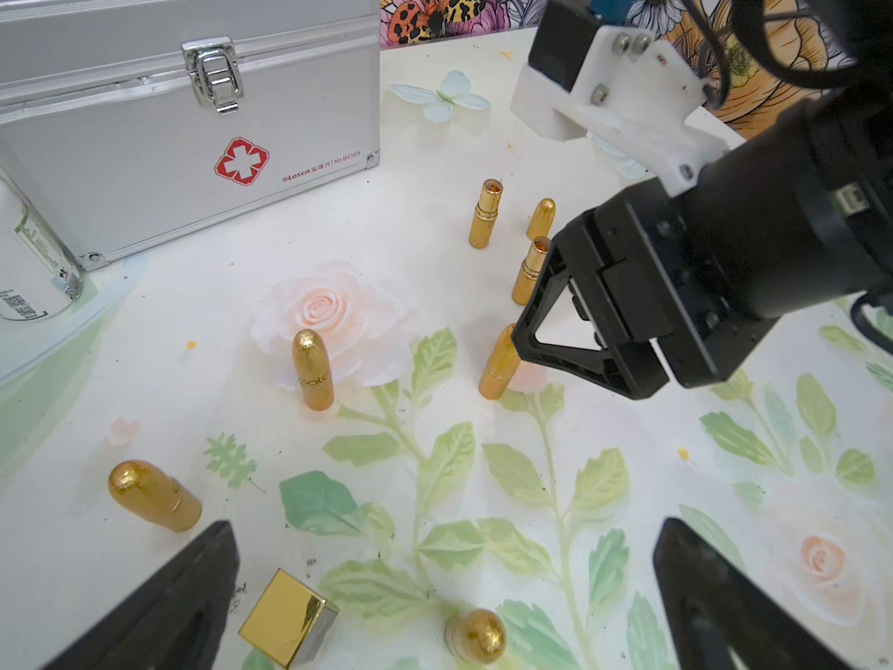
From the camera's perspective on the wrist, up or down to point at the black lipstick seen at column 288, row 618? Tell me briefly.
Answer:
Down in the wrist-cam view.
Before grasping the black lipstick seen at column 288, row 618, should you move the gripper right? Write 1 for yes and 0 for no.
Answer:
0
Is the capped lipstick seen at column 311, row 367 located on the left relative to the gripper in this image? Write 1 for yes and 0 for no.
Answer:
1
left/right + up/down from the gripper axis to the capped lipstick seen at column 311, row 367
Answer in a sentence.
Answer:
The gripper should go 7.8 centimetres left and 4.9 centimetres down.
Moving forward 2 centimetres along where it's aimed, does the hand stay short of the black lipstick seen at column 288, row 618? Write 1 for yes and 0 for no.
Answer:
1
